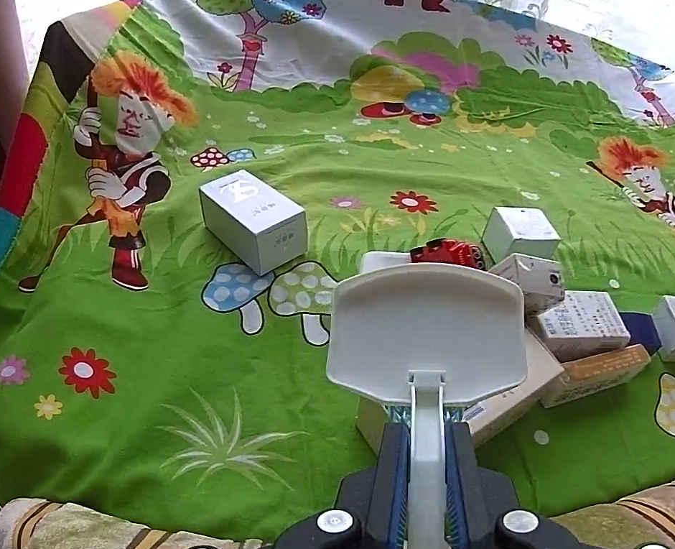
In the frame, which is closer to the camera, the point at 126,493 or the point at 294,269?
the point at 126,493

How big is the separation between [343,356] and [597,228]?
35.6cm

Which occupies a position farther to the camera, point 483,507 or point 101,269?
point 101,269

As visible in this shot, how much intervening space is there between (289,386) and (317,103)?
1.161 feet

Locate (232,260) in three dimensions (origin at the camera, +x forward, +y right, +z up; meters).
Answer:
(0.314, -0.076, 0.011)

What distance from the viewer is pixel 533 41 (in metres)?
0.550

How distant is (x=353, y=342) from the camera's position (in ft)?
0.477

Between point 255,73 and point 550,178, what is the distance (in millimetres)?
360

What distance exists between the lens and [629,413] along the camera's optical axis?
0.242 meters

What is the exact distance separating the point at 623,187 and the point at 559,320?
324mm

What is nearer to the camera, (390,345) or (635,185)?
(390,345)

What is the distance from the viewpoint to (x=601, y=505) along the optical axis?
18.1 centimetres

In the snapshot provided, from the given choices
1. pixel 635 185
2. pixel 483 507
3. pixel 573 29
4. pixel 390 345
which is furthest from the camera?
pixel 573 29

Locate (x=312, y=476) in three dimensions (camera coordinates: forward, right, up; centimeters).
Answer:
(21.2, -1.6, -10.2)

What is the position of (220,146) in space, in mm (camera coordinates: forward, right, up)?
(425, -121, 128)

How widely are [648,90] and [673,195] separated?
0.231m

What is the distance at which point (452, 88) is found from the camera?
52.5 centimetres

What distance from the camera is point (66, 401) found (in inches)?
8.09

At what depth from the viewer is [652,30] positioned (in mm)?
536

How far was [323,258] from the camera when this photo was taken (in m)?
0.321

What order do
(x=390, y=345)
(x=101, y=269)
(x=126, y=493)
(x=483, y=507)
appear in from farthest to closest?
1. (x=101, y=269)
2. (x=126, y=493)
3. (x=390, y=345)
4. (x=483, y=507)

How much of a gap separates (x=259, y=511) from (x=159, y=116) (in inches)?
13.86

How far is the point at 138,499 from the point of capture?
0.186 metres
